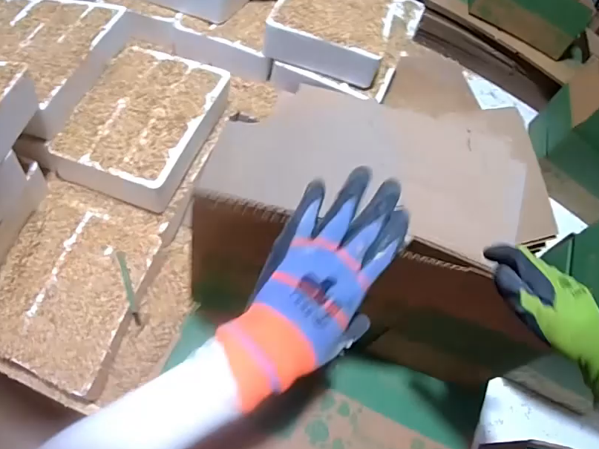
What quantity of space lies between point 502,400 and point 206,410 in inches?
22.19

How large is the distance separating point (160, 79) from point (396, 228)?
1.501 ft

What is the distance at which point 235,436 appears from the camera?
1.689 ft

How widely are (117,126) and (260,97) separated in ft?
0.816

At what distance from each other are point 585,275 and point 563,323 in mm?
270

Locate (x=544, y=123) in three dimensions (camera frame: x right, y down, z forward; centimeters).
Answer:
(52.9, -24.1, 87.9)

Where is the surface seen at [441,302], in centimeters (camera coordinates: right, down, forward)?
(15.2, 7.9, 46.6)

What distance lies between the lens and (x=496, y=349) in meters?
0.583

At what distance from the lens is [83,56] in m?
0.555

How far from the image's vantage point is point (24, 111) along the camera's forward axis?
0.461 metres

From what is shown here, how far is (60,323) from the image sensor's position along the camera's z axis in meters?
0.517

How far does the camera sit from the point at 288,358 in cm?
32.3

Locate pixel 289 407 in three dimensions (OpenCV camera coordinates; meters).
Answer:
(-0.012, 0.235, 0.553)

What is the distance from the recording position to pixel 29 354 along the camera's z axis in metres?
0.490

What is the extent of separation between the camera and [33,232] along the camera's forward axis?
0.558 m

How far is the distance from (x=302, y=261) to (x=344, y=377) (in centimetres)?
30.5

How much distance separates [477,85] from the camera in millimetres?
1012

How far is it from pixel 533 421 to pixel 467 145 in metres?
0.475
